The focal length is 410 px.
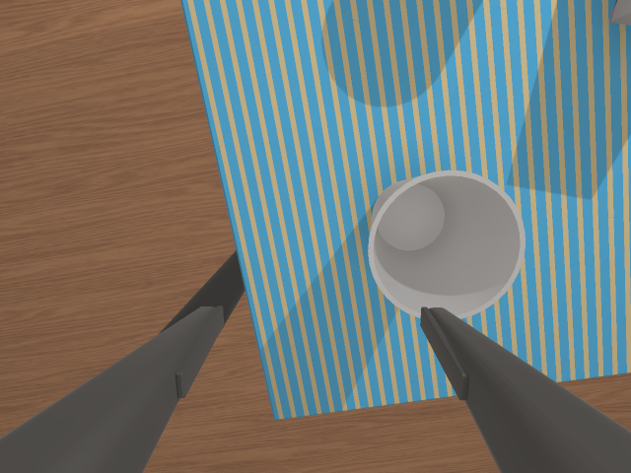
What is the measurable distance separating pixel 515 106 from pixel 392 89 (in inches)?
3.79

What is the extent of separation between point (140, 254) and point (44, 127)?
1.600 ft

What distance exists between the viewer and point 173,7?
118.5 centimetres

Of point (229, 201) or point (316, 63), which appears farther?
point (229, 201)

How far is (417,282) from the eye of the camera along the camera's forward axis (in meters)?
0.282

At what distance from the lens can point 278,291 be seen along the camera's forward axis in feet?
1.168

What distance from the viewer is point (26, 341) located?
1432 mm

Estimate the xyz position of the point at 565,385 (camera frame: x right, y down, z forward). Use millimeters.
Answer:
(857, 512, 1393)

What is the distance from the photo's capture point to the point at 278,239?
1.136ft

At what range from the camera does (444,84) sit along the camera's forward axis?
1.034 feet

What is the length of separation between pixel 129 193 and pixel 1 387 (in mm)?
891

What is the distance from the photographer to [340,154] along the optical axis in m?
0.329

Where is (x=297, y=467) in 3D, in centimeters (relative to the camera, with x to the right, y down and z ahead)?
(-6.7, 85.4, 150.1)

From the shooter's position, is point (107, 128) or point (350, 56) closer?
point (350, 56)

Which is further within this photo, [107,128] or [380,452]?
[380,452]

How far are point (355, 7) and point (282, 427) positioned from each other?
145.4 cm

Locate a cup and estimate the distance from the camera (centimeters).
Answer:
(446,242), 31.9 centimeters

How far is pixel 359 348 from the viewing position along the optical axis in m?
0.365
